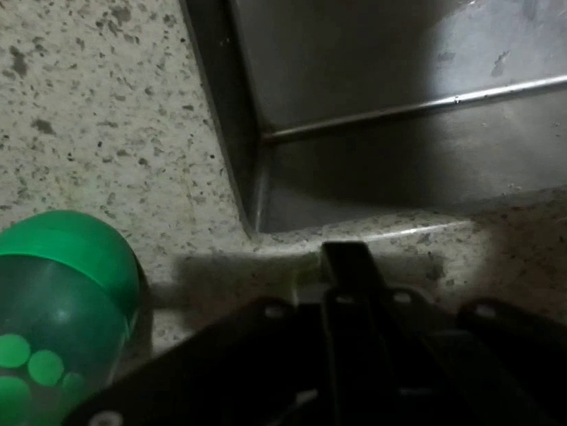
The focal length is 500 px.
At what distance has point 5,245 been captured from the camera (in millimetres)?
230

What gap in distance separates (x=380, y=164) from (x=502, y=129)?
0.087 meters

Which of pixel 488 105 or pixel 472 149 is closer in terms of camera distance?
pixel 472 149

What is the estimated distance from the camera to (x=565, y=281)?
29.4 centimetres

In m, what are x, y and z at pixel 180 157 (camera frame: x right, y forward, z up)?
(-0.052, 0.253, 0.028)

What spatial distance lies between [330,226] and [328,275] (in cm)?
14.6

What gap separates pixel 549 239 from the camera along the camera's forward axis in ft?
0.916

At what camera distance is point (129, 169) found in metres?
0.257

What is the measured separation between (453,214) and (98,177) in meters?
0.192

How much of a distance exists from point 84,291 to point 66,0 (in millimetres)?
127

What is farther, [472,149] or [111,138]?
[472,149]

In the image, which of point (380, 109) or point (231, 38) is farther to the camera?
point (380, 109)

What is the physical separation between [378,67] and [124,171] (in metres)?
0.219

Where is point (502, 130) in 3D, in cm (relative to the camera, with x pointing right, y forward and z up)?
(14.9, 35.7, 5.6)

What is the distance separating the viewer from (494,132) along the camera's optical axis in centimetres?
36.0

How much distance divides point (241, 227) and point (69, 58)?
11.9 centimetres

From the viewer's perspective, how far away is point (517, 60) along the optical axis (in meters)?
0.387

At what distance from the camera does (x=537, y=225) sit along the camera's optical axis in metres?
0.274

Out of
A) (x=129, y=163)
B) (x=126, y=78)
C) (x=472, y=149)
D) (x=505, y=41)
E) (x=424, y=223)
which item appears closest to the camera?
(x=126, y=78)

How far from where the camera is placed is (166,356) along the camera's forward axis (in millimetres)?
102

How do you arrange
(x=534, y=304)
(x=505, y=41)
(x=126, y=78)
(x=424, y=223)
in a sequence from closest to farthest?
(x=126, y=78), (x=424, y=223), (x=534, y=304), (x=505, y=41)

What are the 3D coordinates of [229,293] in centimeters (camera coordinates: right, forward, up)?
(-3.2, 29.8, -4.8)

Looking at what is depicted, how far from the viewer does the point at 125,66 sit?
0.229 meters
